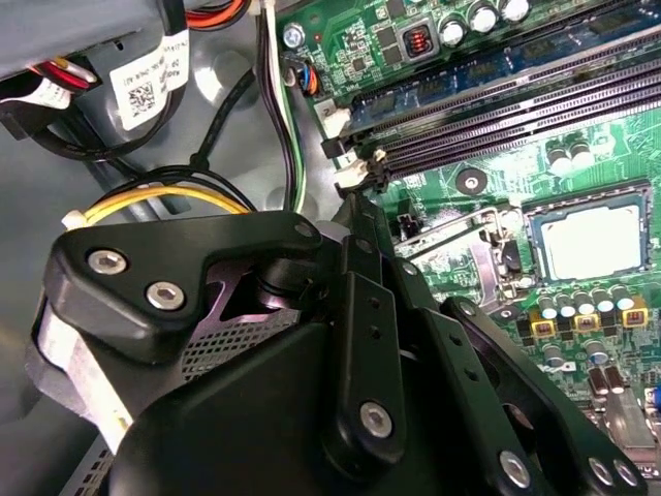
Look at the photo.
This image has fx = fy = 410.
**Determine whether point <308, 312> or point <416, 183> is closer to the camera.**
point <308, 312>

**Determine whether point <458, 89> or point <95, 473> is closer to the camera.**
point <458, 89>

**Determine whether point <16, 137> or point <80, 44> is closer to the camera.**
point <80, 44>

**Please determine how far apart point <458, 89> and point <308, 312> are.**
approximately 3.0 inches

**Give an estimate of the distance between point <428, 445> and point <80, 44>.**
approximately 3.6 inches

